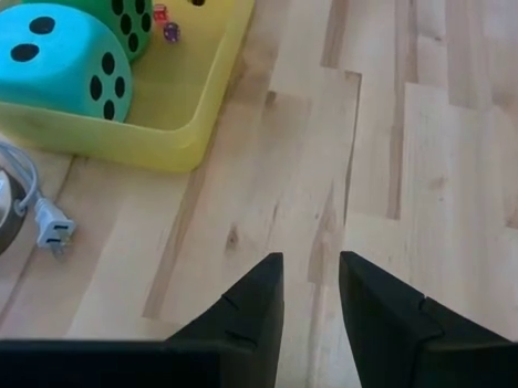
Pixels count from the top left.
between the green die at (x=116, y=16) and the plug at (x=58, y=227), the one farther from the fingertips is the green die.
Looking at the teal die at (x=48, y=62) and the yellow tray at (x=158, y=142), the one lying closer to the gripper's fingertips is the yellow tray.
